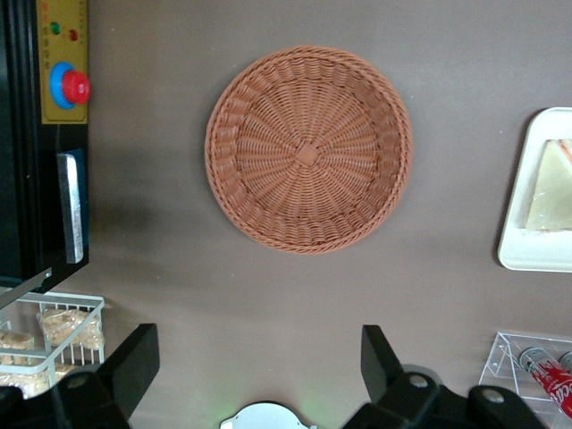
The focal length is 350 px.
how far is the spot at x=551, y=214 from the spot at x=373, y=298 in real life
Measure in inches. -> Looks like 13 in.
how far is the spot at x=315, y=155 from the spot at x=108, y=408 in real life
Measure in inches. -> Looks like 19 in.
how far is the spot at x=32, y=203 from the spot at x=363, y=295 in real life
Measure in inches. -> Looks like 21 in.
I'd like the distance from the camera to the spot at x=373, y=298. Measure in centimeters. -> Roughly 63 cm.
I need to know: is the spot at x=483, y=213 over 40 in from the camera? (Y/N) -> N
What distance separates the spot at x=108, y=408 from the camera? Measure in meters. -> Approximately 0.09 m.
